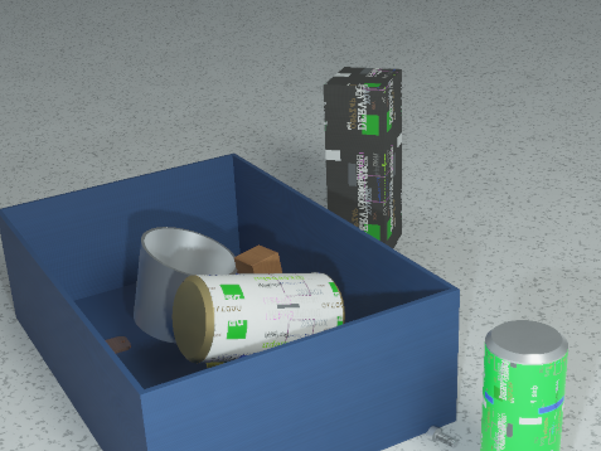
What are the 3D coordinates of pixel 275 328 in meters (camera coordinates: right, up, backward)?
(-0.019, -0.077, -0.732)

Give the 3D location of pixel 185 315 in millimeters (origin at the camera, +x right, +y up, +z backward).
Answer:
(-86, -68, -733)

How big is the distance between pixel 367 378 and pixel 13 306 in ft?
1.462

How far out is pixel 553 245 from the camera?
108.6 centimetres

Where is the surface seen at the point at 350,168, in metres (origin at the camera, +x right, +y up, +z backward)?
(0.052, 0.060, -1.033)

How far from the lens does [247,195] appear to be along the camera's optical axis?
40.84 inches

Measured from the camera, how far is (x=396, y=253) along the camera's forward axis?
808mm

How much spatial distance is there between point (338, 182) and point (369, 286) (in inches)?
8.39

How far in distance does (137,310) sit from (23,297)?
5.30 inches

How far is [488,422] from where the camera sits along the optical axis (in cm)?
66.9

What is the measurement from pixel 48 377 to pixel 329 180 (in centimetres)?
36.1

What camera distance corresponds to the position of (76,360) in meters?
0.780

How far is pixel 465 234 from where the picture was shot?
1120 millimetres

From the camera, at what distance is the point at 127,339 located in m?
0.930

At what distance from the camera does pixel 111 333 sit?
942 millimetres

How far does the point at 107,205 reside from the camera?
0.991 meters
